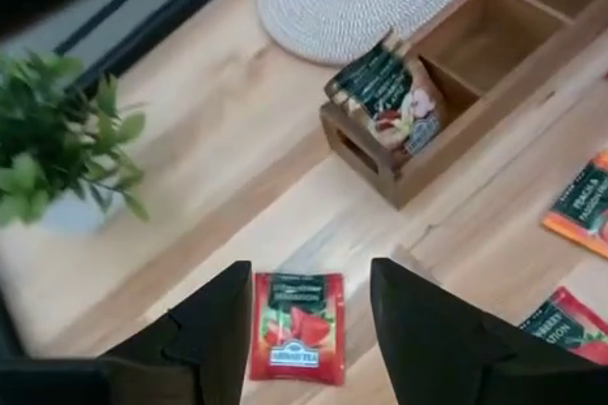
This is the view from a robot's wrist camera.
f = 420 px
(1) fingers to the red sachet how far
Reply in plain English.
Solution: Distance from the claw tips to the red sachet is estimated at 19.8 cm.
